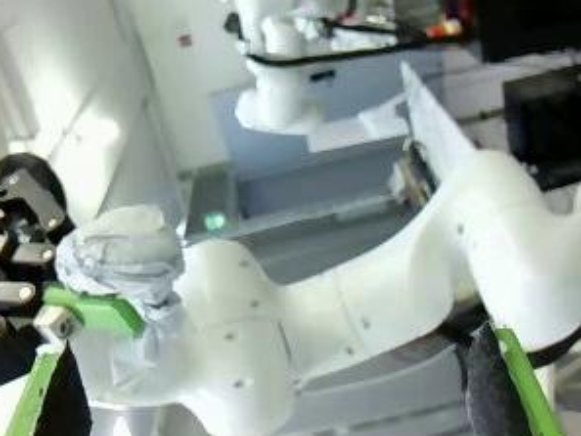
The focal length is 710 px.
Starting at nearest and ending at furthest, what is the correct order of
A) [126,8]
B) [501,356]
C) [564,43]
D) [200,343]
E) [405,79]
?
[501,356], [200,343], [564,43], [405,79], [126,8]

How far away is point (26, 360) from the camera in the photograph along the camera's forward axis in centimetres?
28.1

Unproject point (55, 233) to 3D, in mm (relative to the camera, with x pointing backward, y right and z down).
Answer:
(-327, -111, 8)

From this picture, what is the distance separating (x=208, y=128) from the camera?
229.01 inches

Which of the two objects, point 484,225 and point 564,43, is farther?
point 564,43

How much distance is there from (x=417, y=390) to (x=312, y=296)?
3440 mm

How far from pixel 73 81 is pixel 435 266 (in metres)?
3.724

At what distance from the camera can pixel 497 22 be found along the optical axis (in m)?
1.697

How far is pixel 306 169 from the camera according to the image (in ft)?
18.212

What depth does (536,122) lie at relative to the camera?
9.104ft

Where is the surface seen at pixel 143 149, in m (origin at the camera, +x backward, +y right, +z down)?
(-5.215, -1.085, -0.503)

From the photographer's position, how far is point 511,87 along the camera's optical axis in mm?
2809

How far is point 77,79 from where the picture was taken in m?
4.151

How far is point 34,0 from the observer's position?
12.244 ft

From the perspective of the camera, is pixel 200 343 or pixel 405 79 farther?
pixel 405 79

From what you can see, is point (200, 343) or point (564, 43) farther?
point (564, 43)

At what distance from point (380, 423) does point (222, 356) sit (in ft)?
10.983

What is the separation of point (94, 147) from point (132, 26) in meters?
1.795

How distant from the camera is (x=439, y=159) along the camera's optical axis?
2.509 metres

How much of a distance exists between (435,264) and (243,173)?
4908 mm

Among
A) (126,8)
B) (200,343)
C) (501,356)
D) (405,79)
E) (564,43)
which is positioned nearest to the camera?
(501,356)

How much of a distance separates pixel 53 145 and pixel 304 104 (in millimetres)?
2211

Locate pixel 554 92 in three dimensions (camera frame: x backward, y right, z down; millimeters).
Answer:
(-2728, 1070, -488)
